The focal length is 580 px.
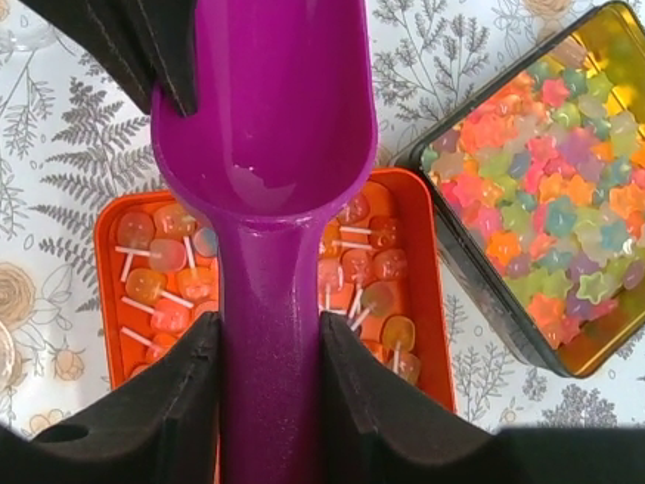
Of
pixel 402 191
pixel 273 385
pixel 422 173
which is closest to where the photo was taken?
pixel 273 385

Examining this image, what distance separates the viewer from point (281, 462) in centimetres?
11.5

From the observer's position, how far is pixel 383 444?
67mm

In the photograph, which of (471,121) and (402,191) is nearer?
(402,191)

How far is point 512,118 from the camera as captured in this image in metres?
0.389

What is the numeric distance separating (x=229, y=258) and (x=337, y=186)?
3.5cm

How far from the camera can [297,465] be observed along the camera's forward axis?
0.379 ft

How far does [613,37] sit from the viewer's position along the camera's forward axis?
38.5 centimetres

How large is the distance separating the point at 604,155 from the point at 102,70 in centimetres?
33.3

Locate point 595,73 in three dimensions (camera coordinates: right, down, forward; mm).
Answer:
(188, -116, 414)

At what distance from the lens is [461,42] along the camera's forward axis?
15.65 inches

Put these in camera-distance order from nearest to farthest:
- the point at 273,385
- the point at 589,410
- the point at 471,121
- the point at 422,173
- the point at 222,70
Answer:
the point at 273,385 → the point at 222,70 → the point at 422,173 → the point at 471,121 → the point at 589,410

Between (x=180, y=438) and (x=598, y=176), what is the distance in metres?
0.392

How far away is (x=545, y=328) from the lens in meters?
0.385

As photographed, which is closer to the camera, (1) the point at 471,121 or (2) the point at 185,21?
(2) the point at 185,21

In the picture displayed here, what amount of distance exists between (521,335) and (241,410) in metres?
0.272

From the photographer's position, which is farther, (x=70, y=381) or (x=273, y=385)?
(x=70, y=381)

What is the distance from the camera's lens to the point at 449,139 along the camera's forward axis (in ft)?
1.242

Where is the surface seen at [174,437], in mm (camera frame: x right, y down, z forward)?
(-19, 25, 72)

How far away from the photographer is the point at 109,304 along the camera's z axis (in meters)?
0.311

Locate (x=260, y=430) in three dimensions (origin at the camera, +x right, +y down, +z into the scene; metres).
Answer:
(-0.013, 0.038, 0.117)

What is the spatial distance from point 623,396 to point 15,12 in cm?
47.0

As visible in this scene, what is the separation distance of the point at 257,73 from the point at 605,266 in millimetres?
315
